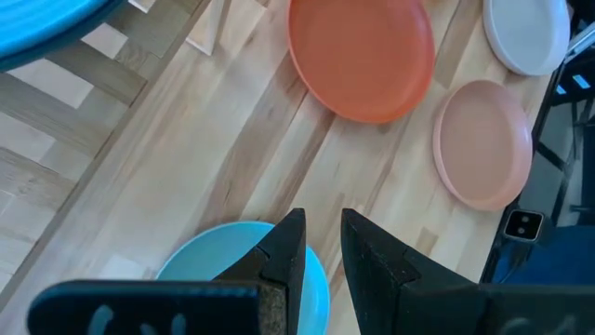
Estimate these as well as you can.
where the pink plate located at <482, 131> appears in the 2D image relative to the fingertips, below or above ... Above
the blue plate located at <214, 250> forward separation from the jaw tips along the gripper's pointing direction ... 16.0 cm
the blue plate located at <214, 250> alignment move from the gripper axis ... Left: 9.7 cm / down: 12.4 cm
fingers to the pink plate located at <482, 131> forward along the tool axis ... 34.8 cm
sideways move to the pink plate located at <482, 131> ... Right: 26.4 cm
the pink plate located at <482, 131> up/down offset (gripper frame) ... Down: 4.4 cm
